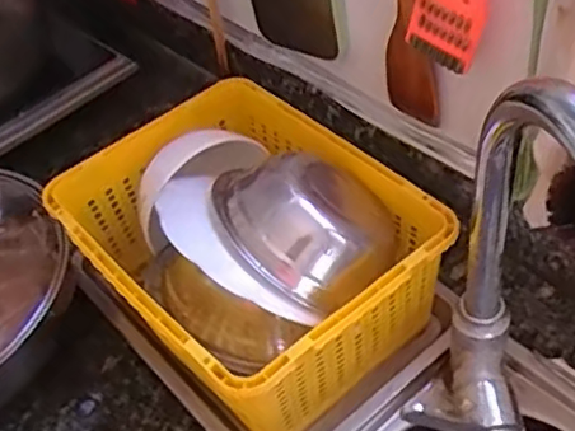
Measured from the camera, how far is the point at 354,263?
21.19 inches

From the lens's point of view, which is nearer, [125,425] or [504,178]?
[504,178]

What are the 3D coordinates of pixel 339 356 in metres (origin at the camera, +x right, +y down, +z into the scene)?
(0.039, 0.104, 0.539)

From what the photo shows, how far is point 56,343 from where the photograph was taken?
64.3cm

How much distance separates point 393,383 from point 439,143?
0.237 m

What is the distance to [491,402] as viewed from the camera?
49.5 centimetres

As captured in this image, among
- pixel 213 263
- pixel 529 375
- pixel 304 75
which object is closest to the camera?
pixel 213 263

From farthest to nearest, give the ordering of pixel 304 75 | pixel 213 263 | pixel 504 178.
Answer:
pixel 304 75
pixel 213 263
pixel 504 178

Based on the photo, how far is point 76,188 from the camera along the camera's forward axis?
2.101 feet

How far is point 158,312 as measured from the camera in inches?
20.47

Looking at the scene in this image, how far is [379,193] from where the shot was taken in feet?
1.988

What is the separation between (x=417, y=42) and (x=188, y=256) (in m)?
0.252

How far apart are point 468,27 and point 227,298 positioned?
0.882 feet

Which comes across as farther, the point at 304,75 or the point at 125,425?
the point at 304,75

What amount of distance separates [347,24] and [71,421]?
420 millimetres

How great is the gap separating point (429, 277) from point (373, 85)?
217 mm

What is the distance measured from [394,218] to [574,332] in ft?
0.590

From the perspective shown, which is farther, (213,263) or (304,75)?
(304,75)

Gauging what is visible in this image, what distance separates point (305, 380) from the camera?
52.5cm

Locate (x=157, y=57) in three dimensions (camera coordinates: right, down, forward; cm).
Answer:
(-17.7, -21.6, 103.7)

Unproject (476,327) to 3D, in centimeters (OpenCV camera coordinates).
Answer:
(13.3, 7.9, 51.3)

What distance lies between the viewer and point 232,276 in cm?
51.3

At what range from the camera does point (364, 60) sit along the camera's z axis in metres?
0.695
